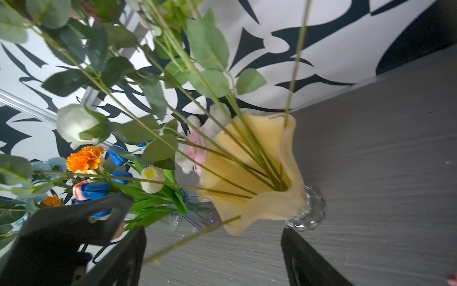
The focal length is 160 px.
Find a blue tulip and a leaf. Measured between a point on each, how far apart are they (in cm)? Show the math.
Blue tulip: pixel (119, 161), depth ≈ 33.1 cm
Leaf: pixel (251, 79), depth ≈ 22.3 cm
Offset across the image ≈ 27.6 cm
Depth offset = 33.1 − 22.3 = 10.8 cm
Straight-line distance = √(offset across the image² + depth offset²) = √(27.6² + 10.8²) = 29.6 cm
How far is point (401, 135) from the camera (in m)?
0.28
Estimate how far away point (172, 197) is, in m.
0.29
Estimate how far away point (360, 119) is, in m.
0.34
